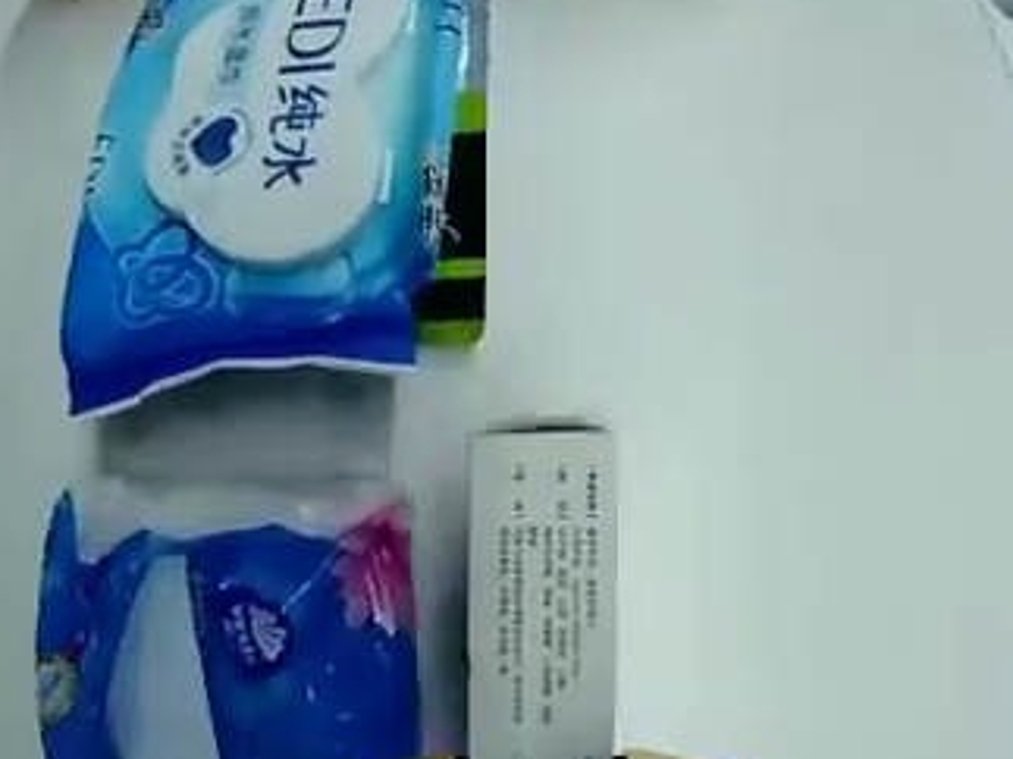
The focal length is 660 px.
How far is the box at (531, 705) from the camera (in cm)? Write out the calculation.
Physical span ≈ 2.7 cm
Edge pixels: (468, 705), (613, 705)
Span in pixels = 613 − 468 = 145 px
Depth = focal length × physical span / span in pixels = 660 × 2.7 / 145 = 12.3 cm
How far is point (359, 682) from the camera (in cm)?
12.9
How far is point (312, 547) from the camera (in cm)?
13.1
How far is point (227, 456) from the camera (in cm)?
17.6
